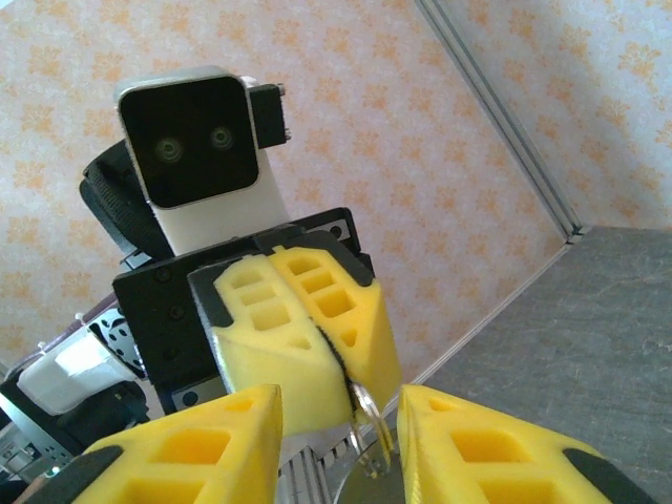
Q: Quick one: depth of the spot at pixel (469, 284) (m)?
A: That's 0.871 m.
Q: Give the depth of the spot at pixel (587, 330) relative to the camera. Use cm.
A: Roughly 60.8 cm from the viewpoint.
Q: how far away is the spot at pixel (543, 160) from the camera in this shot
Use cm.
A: Roughly 83.7 cm from the viewpoint.
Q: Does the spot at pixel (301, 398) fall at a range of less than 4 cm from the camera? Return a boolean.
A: false
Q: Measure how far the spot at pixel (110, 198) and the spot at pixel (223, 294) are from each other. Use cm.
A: About 12.6 cm apart.
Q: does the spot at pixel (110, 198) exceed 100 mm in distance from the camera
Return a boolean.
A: true
